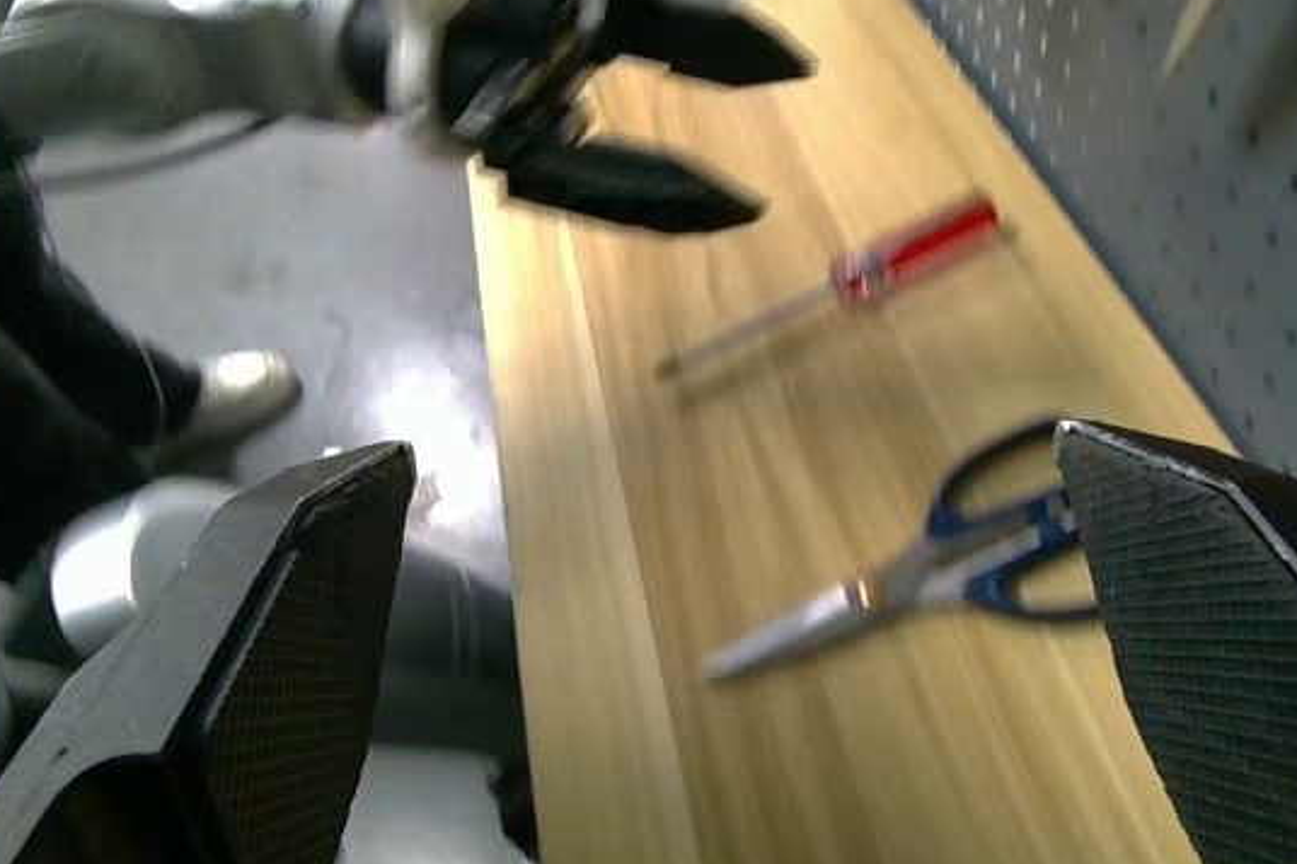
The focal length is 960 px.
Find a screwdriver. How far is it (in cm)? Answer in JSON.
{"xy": [865, 274], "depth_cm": 44.2}
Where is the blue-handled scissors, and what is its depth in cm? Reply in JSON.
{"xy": [966, 557], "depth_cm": 35.2}
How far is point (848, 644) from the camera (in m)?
0.343
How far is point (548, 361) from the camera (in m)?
0.458
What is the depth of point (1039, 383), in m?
0.394
